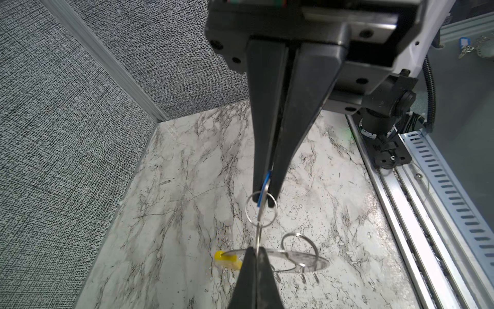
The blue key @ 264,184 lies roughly 4 cm from the fingertips.
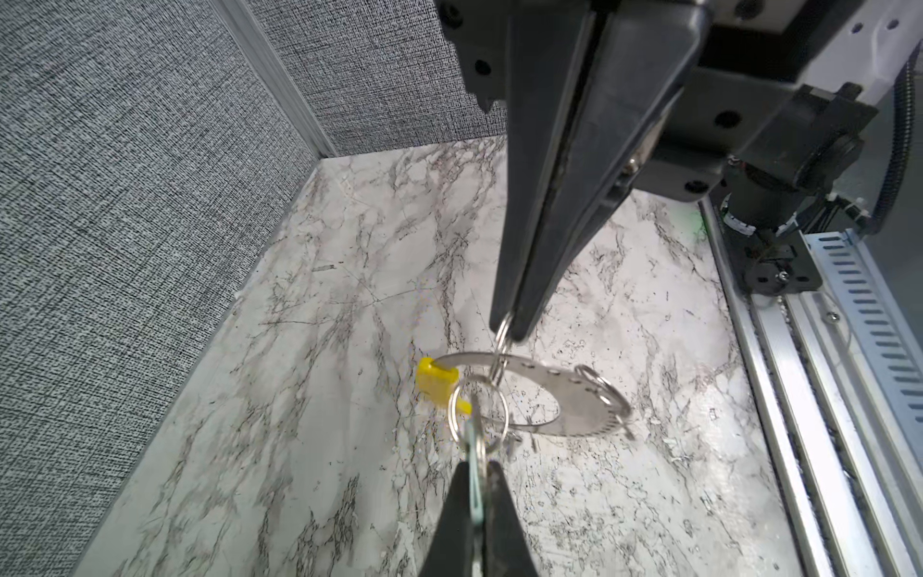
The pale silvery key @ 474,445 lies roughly 1 cm from the fingertips.
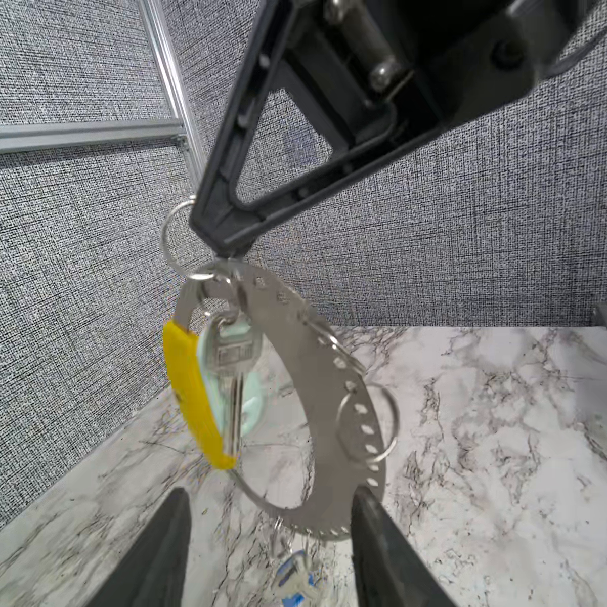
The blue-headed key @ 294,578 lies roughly 28 cm from the fingertips.
